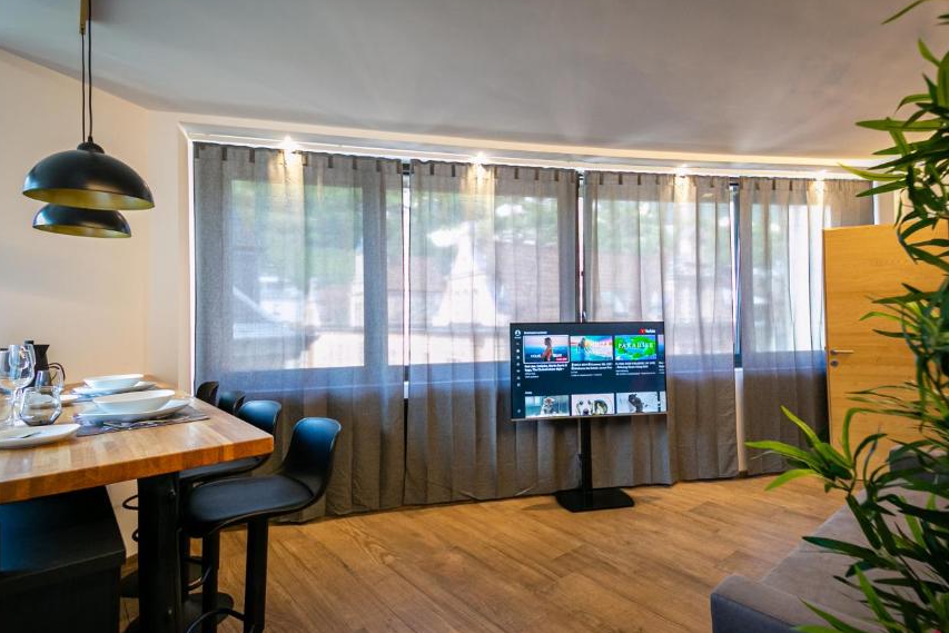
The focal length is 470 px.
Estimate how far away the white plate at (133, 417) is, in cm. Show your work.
Edges: (74, 417), (189, 408)
Actual size ≈ 35.4 cm
Size in pixels = sqrt((189 - 74)^2 + (417 - 408)^2) = 115 px
Depth = focal length * actual size / size in pixels = 470 * 35.4 / 115 = 144.7 cm
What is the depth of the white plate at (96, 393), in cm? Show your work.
Edges: (70, 391), (155, 386)
Actual size ≈ 37.2 cm
Size in pixels = sqrt((155 - 70)^2 + (391 - 386)^2) = 85 px
Depth = focal length * actual size / size in pixels = 470 * 37.2 / 85 = 205.7 cm
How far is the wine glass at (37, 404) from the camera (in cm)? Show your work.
Edges: (18, 406), (62, 406)
Actual size ≈ 12.9 cm
Size in pixels = 62 - 18 = 44 px
Depth = focal length * actual size / size in pixels = 470 * 12.9 / 44 = 137.8 cm
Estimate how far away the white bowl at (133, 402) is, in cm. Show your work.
Edges: (92, 402), (174, 396)
Actual size ≈ 26.1 cm
Size in pixels = sqrt((174 - 92)^2 + (402 - 396)^2) = 82 px
Depth = focal length * actual size / size in pixels = 470 * 26.1 / 82 = 149.6 cm
